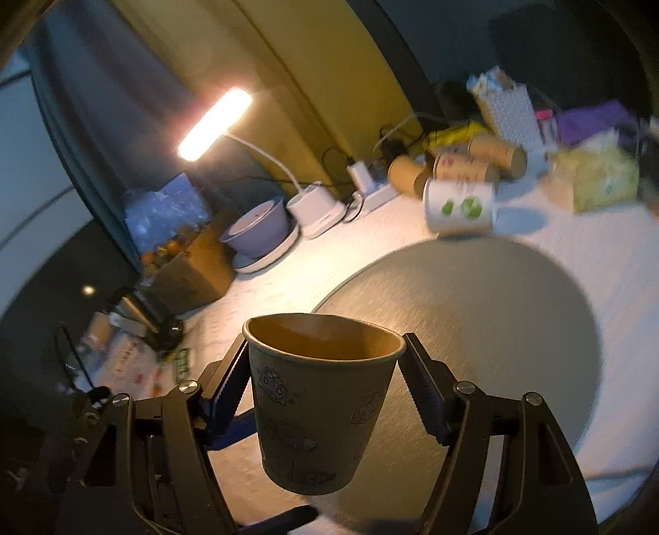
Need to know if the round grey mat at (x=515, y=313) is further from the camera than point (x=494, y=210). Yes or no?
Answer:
No.
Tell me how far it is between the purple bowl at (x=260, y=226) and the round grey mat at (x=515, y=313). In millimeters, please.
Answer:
437mm.
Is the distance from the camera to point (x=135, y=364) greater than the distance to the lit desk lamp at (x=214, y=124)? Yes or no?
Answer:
Yes.
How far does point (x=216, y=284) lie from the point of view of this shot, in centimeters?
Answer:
50.0cm.
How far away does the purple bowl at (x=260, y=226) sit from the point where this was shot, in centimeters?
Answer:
47.5cm.
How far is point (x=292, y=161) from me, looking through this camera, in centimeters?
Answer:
49.0cm.
